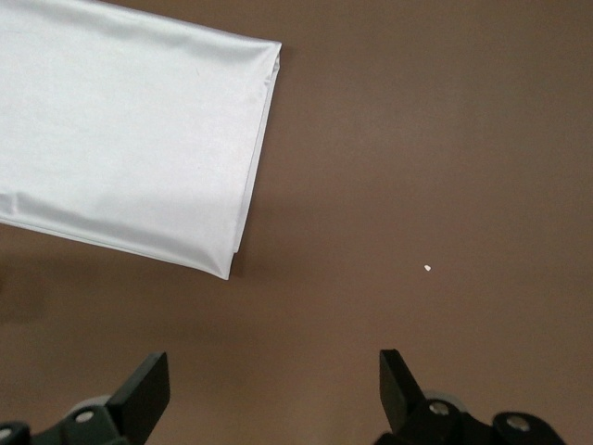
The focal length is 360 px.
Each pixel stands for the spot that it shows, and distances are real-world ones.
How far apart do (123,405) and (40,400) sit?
688 millimetres

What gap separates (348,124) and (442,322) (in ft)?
1.105

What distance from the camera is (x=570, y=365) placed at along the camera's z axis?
0.561 meters

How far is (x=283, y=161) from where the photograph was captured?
0.529 meters

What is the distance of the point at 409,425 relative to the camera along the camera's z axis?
98mm

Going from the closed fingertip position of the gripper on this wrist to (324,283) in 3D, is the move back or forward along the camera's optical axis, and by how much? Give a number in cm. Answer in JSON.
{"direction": "forward", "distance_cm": 39.4}

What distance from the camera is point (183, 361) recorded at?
1.942 feet

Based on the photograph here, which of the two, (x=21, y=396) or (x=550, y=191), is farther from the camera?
(x=21, y=396)

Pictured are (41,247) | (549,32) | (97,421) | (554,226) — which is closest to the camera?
(97,421)

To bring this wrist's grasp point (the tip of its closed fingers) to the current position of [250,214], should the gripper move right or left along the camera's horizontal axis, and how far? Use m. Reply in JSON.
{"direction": "left", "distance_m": 0.062}

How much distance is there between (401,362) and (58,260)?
609mm

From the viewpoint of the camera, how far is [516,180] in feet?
1.701

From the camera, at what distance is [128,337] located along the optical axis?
0.589 m

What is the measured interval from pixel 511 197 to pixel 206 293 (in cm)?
48.6

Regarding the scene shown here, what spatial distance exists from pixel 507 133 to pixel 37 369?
2.759 feet

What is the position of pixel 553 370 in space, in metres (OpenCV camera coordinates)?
(0.405, 0.232, 0.564)

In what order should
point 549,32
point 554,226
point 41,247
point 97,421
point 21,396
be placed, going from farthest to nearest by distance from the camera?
1. point 21,396
2. point 41,247
3. point 554,226
4. point 549,32
5. point 97,421

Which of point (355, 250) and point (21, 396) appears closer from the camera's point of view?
point (355, 250)

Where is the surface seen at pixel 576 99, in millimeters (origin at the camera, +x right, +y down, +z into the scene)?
(389, -174, 497)

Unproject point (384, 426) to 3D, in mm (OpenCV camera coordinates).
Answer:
(143, 340, 595)

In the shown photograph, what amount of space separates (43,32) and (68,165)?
0.619 feet

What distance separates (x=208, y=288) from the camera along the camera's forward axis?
0.568m

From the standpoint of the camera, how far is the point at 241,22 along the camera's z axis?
0.500 m

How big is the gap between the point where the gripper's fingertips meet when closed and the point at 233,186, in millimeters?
397

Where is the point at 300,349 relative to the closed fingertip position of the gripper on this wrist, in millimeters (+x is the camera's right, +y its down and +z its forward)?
(14, 142, 415)

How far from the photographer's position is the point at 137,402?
11.9 centimetres

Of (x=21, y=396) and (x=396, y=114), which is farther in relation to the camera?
(x=21, y=396)
